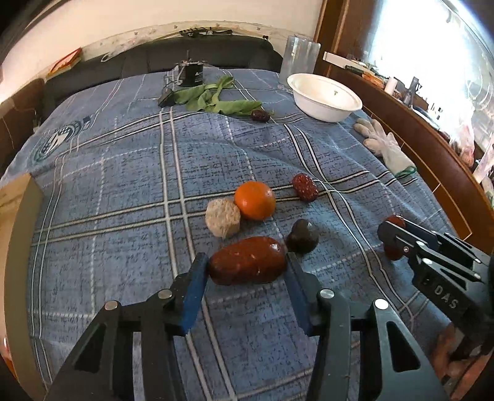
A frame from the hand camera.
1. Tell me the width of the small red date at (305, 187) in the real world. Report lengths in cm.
approximately 2.0 cm
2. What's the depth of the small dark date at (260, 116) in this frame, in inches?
approximately 9.9 in
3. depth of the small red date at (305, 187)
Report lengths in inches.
approximately 6.5 in
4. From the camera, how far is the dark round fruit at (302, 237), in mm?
approximately 133 mm
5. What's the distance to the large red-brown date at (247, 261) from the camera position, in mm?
approximately 105 mm
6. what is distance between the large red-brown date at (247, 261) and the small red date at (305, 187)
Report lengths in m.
approximately 0.094 m
